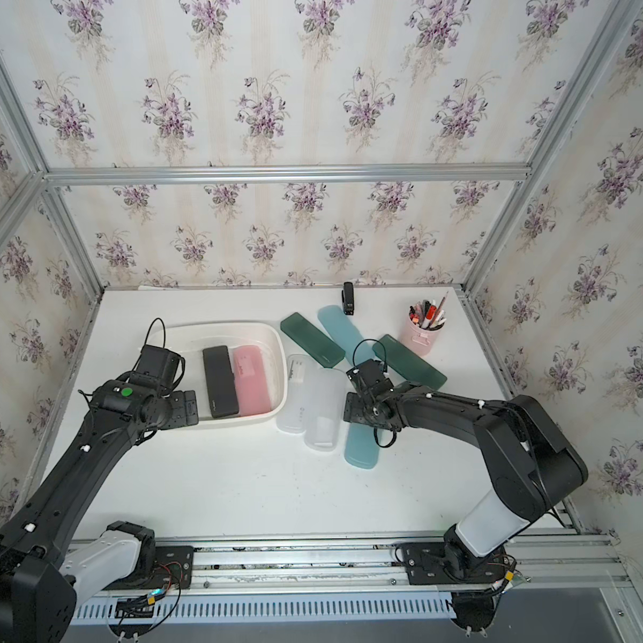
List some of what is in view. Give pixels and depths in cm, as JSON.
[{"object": "black pencil case", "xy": [222, 395], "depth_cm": 96.4}, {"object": "pink pencil case", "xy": [252, 387], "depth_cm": 100.4}, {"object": "aluminium rail frame", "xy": [592, 562], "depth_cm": 77.0}, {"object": "pink pen cup", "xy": [425, 320], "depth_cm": 101.6}, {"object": "small black device", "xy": [348, 295], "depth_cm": 116.9}]
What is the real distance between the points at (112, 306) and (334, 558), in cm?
90.9
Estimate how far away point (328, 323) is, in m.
1.150
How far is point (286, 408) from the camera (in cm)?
89.1
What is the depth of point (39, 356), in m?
0.973
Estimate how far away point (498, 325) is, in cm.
115.5
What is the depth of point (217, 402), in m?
0.946
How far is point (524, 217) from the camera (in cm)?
103.0
